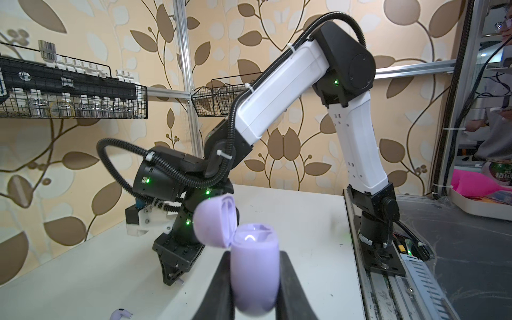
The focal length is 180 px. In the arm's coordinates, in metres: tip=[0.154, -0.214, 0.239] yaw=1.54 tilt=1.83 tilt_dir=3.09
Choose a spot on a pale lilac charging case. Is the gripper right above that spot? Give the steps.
Pale lilac charging case: at (255, 276)
Spot straight below the gripper: below the image
Gap right in the image ≈ 0.002 m
Gap up in the image ≈ -0.027 m (measured in the arm's xy plane; from this camera angle, the point appears above the landing spot)
Image right, in the arm's axes = (cos(yaw), sin(yaw)) = (cos(1.54), sin(1.54)) = (0.031, 1.000)
Image up, in the arm's axes = (-sin(yaw), cos(yaw)) = (-1.000, 0.031)
Move = gap right × image right + gap up × image up = 0.002 × (0.031, 1.000) + (-0.027) × (-1.000, 0.031) = (0.027, 0.001) m
Goal = tip + move = (0.154, -0.214) + (0.027, 0.001) = (0.181, -0.213) m
Distance to move = √(0.027² + 0.001²) = 0.027 m
Lined up (within 0.02 m)? 0.027 ≥ 0.02, so no
